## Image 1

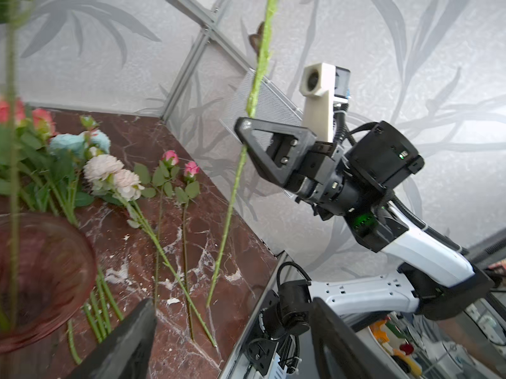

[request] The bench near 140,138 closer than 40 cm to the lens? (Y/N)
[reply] N
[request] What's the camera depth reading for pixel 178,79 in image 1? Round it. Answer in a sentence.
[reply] It's 83 cm away.
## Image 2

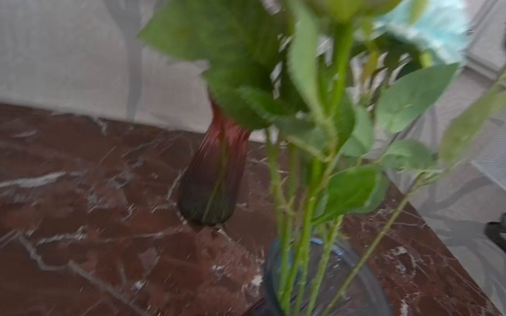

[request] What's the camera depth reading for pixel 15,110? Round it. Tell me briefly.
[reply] 53 cm, roughly.
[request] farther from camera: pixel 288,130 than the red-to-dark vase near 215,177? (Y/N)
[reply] N
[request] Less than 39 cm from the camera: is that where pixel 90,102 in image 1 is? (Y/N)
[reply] N
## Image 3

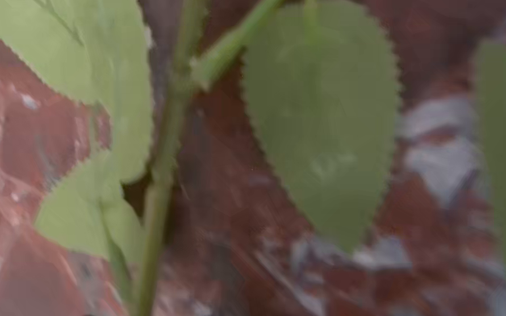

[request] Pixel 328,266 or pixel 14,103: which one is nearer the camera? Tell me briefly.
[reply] Pixel 328,266, I think.
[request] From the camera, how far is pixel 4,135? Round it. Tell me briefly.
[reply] 12 cm or so.
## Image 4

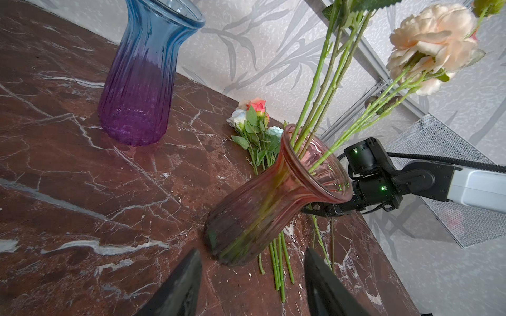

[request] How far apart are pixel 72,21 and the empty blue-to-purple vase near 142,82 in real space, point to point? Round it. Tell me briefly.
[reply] About 40 cm.
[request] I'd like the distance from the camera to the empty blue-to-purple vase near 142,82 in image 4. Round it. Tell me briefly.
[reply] About 25 cm from the camera.
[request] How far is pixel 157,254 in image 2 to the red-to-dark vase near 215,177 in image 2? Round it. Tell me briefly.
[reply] About 14 cm.
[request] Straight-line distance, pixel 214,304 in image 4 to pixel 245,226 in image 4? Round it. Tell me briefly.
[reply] 12 cm or so.
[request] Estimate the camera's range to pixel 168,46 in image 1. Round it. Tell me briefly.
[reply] Approximately 70 cm.
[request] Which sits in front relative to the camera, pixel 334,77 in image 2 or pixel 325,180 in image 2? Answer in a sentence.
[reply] The nearer one is pixel 334,77 in image 2.
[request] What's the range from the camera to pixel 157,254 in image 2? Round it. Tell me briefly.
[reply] Close to 42 cm.
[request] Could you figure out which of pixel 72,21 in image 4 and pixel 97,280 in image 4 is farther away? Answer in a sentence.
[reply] The more distant is pixel 72,21 in image 4.
